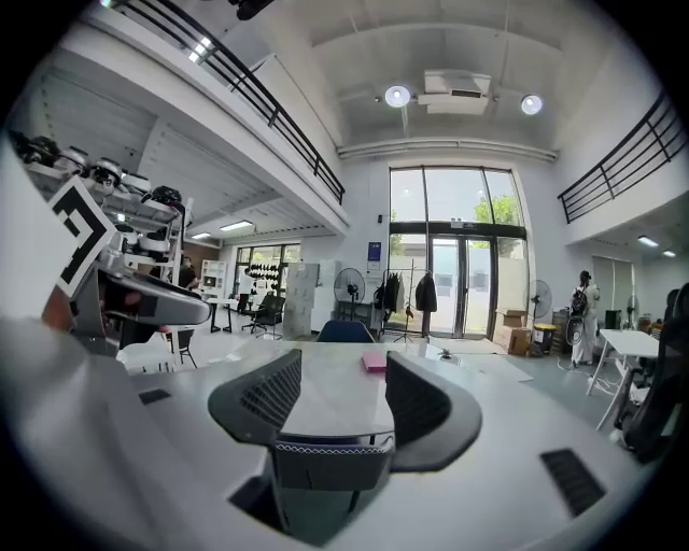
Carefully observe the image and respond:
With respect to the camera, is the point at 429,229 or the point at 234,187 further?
the point at 429,229

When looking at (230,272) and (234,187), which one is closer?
(234,187)

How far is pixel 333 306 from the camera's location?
140.91 inches

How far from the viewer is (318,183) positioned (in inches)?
100.84

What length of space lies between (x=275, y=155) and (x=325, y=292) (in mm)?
2794

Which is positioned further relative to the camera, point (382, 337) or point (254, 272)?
point (254, 272)

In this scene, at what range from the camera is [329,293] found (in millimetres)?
3646

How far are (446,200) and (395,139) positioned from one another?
2.070 meters

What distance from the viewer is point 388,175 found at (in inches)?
153.28

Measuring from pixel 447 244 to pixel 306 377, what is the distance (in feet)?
13.378

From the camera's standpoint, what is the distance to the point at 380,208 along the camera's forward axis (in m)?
3.874

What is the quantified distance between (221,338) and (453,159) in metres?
7.105

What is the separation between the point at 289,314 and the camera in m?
3.985

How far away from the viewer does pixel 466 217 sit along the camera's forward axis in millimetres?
3317

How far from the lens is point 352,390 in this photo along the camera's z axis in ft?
1.683

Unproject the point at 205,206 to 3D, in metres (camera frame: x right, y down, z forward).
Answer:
(-3.181, -1.550, 2.917)

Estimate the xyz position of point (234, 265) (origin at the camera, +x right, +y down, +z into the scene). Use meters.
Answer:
(-4.077, -0.306, 5.405)
